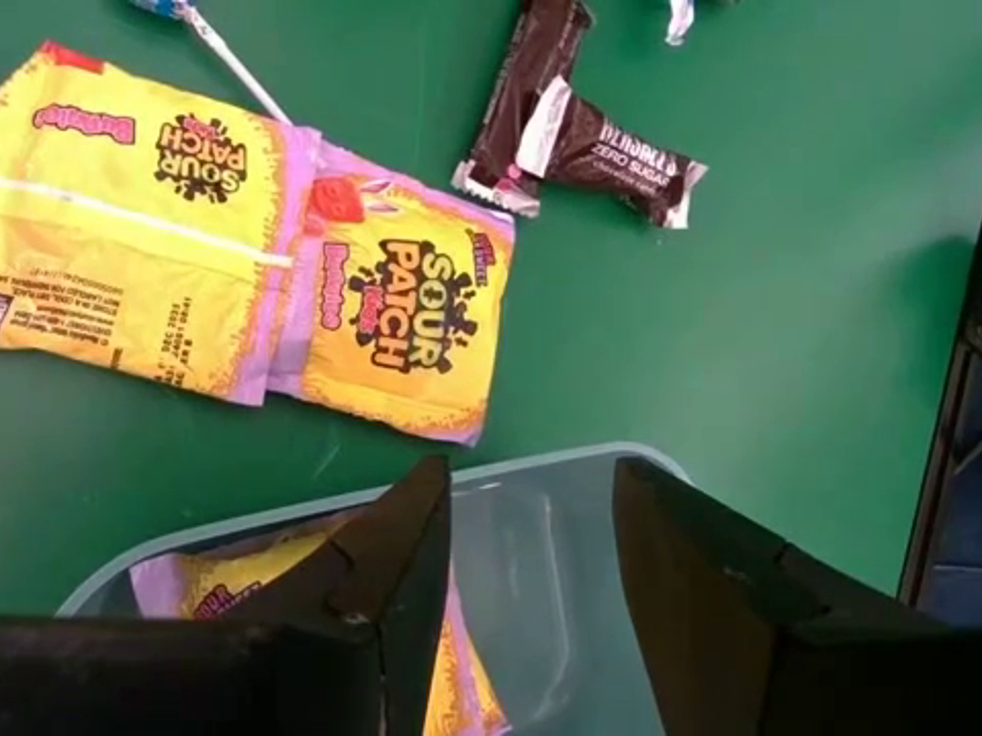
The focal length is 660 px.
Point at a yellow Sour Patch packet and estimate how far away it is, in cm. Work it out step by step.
Position in the image: (111, 256)
Edge pixels: (87, 360), (154, 82)
Size in pixels = √((154 - 87)² + (360 - 82)²) = 286 px
Actual size ≈ 7.5 cm
Distance = focal length · actual size / size in pixels = 660 · 7.5 / 286 = 17.3 cm
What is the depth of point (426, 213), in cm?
20.6
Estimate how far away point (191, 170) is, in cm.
17.6
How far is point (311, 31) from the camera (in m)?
0.200
